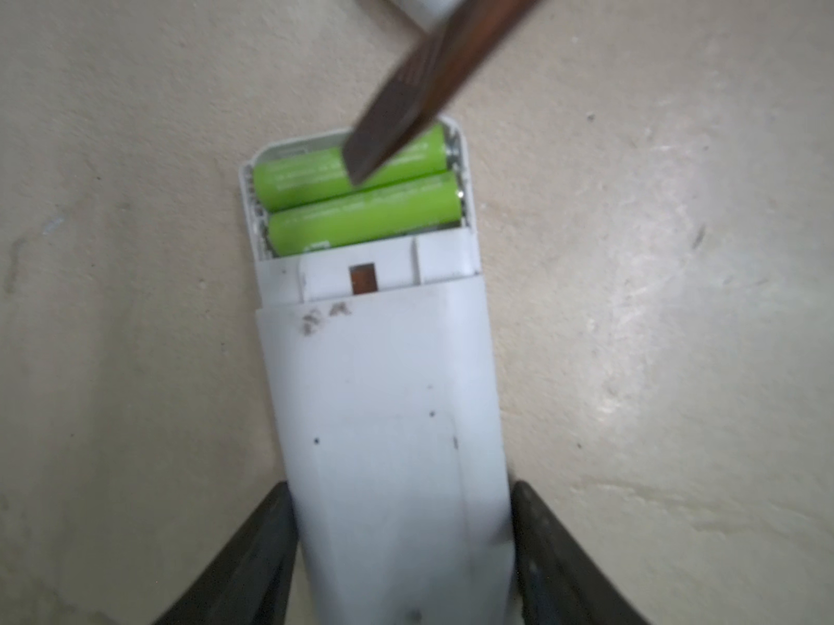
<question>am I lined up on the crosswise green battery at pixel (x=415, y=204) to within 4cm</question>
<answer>no</answer>
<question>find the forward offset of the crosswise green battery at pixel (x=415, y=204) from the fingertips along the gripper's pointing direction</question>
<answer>~1.5cm</answer>
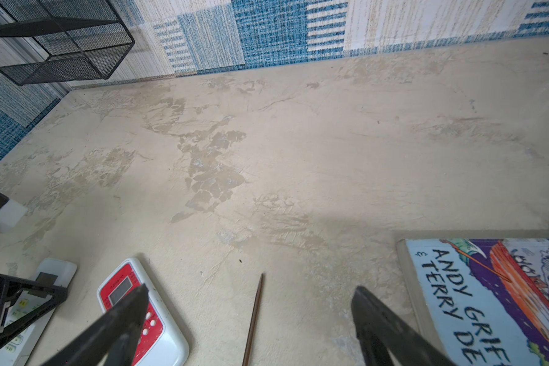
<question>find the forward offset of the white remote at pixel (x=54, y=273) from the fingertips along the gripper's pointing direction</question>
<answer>~13.9cm</answer>
